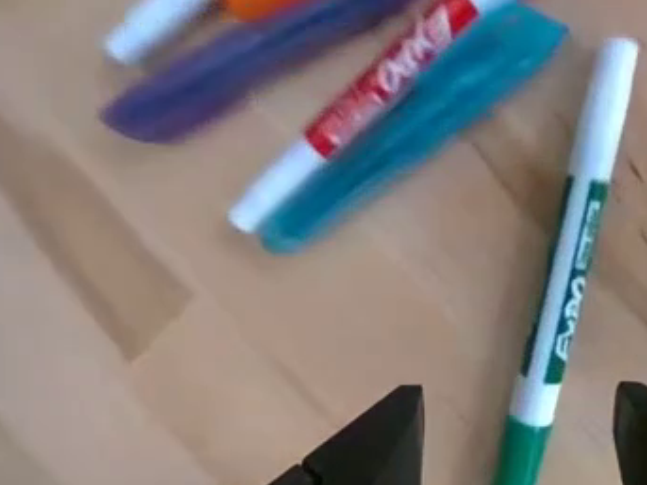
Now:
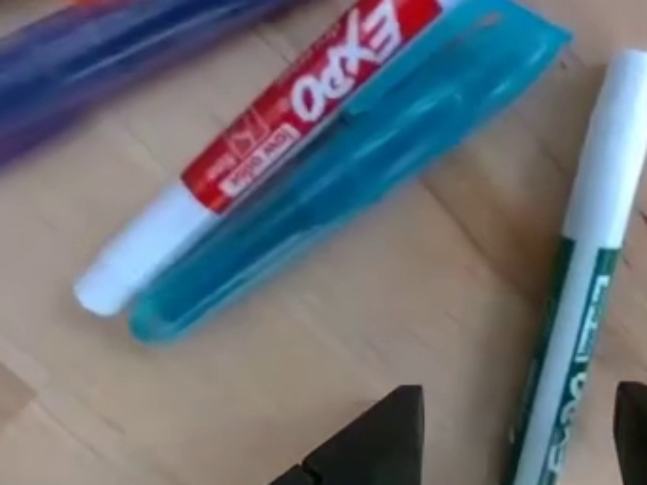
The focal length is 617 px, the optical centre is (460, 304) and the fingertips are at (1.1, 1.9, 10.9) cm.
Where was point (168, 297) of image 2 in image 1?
[290, 220]
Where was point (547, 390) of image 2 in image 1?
[554, 293]
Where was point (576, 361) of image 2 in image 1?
[576, 268]
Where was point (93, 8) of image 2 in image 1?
[255, 23]
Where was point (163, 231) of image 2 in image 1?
[290, 172]
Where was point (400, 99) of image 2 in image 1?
[450, 76]
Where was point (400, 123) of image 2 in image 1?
[449, 93]
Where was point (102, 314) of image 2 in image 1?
[245, 231]
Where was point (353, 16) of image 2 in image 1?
[420, 20]
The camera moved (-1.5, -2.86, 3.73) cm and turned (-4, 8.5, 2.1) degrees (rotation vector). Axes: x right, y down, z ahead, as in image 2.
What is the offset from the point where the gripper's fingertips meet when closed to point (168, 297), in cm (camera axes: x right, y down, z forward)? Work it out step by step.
Match in image 1: (290, 220)
Lens distortion: small
Without the rotation = (290, 220) rotated by (4, -8.5, -2.1) degrees = (180, 178)
Parallax in y = 178 - 297 = -119 px
Pixels from centre = 178 - 304 = -126 px
Depth = (focal length * move down - pixels from centre * move ahead) / parallax = (617 * (-2.86) - (-126) * 3.73) / (-119) = (-1764.62 - (-469.98)) / (-119) = -1294.64 / (-119) = 10.9 cm
Right of the camera = (x - centre x) * depth / focal length = (168 - 460) * 10.9 / 617 = -5.2 cm
Down from the camera = (y - centre y) * depth / focal length = (297 - 304) * 10.9 / 617 = -0.1 cm
Offset = (right, down, depth) - fingertips = (-5.2, -0.1, 10.9) - (1.1, 1.9, 10.9) = (-6.3, -2.0, 0.0) cm
Between the fingers? no
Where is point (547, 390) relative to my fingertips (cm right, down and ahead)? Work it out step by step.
Match in image 1: (554, 293)
Lens distortion: small
Without the rotation = (554, 293) rotated by (4, -8.5, -2.1) degrees = (461, 248)
Parallax in y = 248 - 390 = -142 px
Pixels from centre = 248 - 304 = -56 px
Depth = (focal length * move down - pixels from centre * move ahead) / parallax = (617 * (-2.86) - (-56) * 3.73) / (-142) = (-1764.62 - (-208.88)) / (-142) = -1555.74 / (-142) = 11.0 cm
Right of the camera = (x - centre x) * depth / focal length = (547 - 460) * 11.0 / 617 = 1.6 cm
Down from the camera = (y - centre y) * depth / focal length = (390 - 304) * 11.0 / 617 = 1.5 cm
Offset = (right, down, depth) - fingertips = (1.6, 1.5, 11.0) - (1.1, 1.9, 10.9) = (0.5, -0.4, 0.1) cm
Between the fingers? yes
